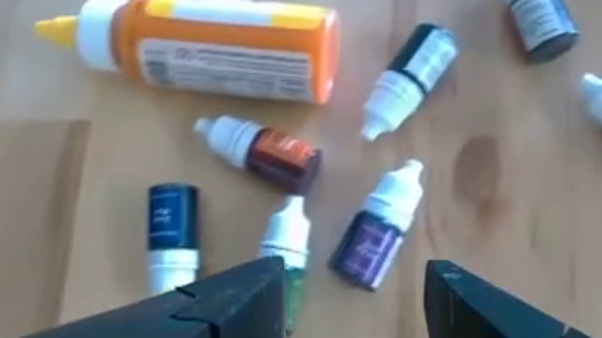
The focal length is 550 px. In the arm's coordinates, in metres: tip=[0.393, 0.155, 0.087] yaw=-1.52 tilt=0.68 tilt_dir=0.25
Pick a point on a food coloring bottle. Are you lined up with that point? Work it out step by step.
Food coloring bottle: pixel (373, 238)
Spot straight below the gripper: (379, 318)
Gap right in the image ≈ -0.001 m
Gap up in the image ≈ 0.025 m
Image right, in the arm's axes = (cos(yaw), sin(yaw)) = (cos(-1.52), sin(-1.52)) = (0.051, -0.999)
Image up, in the arm's axes = (-sin(yaw), cos(yaw)) = (0.999, 0.051)
Move = gap right · image right + gap up · image up = -0.001 · (0.051, -0.999) + 0.025 · (0.999, 0.051) = (0.025, 0.002) m
Goal = tip + move = (0.393, 0.155) + (0.025, 0.002) = (0.418, 0.157) m
Distance to move = √(0.025² + 0.002²) = 0.025 m
Lined up (within 0.02 m)? 0.025 ≥ 0.02, so no
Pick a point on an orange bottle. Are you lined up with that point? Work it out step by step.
Orange bottle: pixel (225, 46)
Spot straight below the gripper: (379, 318)
Gap right in the image ≈ -0.049 m
Gap up in the image ≈ 0.091 m
Image right, in the arm's axes = (cos(yaw), sin(yaw)) = (cos(-1.52), sin(-1.52)) = (0.051, -0.999)
Image up, in the arm's axes = (-sin(yaw), cos(yaw)) = (0.999, 0.051)
Move = gap right · image right + gap up · image up = -0.049 · (0.051, -0.999) + 0.091 · (0.999, 0.051) = (0.088, 0.054) m
Goal = tip + move = (0.393, 0.155) + (0.088, 0.054) = (0.481, 0.209) m
Distance to move = √(0.088² + 0.054²) = 0.103 m
Lined up (within 0.02 m)? 0.103 ≥ 0.02, so no
